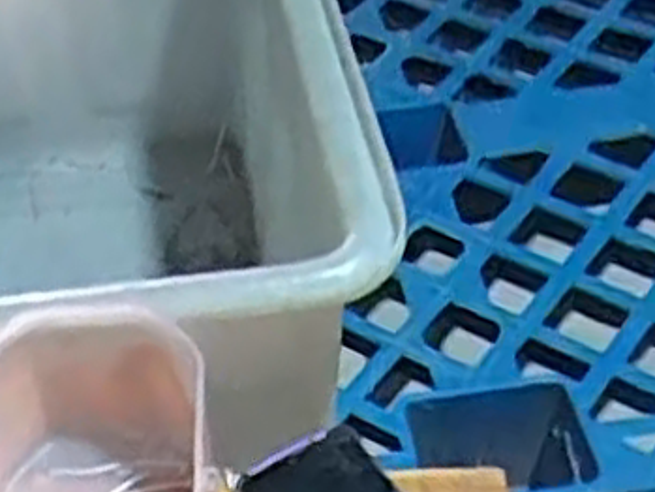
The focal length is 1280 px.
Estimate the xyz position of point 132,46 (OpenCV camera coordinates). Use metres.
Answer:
(-0.196, -0.201, 1.280)

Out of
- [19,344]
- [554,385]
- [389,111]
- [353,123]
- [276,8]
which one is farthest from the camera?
[389,111]

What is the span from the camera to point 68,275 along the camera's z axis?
126.3cm

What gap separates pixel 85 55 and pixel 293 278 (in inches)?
25.52

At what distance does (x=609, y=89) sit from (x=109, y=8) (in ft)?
1.855

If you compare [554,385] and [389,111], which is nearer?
[554,385]

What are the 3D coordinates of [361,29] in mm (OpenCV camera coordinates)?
(40, -266, 1584)

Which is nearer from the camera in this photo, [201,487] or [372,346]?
[201,487]

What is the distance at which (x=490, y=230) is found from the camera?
1.421m

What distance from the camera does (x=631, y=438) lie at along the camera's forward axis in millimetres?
1122

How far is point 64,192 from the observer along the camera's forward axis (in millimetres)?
1333

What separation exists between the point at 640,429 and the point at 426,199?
30.9 cm

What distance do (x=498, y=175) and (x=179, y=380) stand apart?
2.197ft

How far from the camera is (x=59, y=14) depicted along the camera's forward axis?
50.03 inches

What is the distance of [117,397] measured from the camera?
733mm

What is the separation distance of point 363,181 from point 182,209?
0.583 metres

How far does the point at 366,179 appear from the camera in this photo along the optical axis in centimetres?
75.8

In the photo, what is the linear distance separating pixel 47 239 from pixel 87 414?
1.913 feet

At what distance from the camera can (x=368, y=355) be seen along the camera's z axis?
1.255m

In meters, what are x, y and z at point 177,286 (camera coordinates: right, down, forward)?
(-0.084, 0.023, 0.712)

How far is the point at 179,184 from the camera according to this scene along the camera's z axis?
132.2 cm

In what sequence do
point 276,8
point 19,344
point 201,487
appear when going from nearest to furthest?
point 201,487 < point 19,344 < point 276,8

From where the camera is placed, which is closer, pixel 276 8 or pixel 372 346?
pixel 276 8
